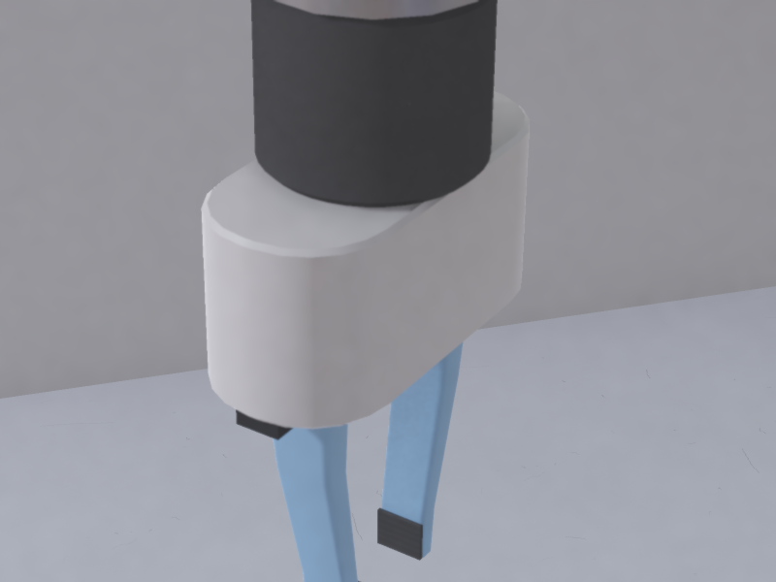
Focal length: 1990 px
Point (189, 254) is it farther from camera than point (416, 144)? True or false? true
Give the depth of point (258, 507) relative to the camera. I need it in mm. 1050 millimeters
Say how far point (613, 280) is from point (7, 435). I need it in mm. 381 millimeters
